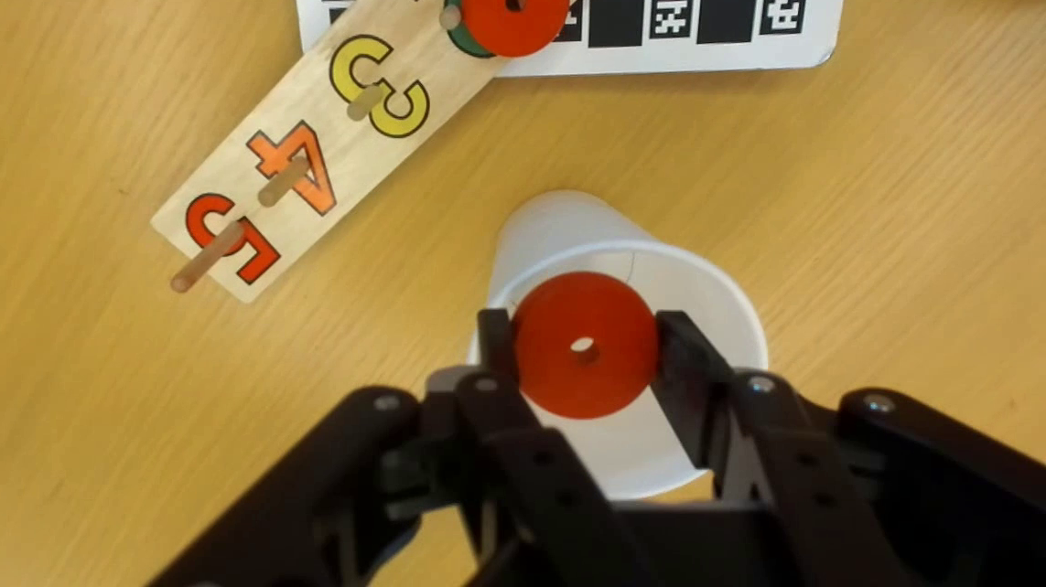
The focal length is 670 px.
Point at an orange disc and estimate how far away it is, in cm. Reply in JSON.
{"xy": [584, 323], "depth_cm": 16.1}
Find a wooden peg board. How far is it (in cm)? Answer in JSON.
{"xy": [389, 48], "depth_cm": 24.4}
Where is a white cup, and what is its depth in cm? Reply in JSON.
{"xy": [637, 434], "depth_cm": 21.2}
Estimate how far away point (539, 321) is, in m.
0.162
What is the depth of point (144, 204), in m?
0.287
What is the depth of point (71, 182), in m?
0.284
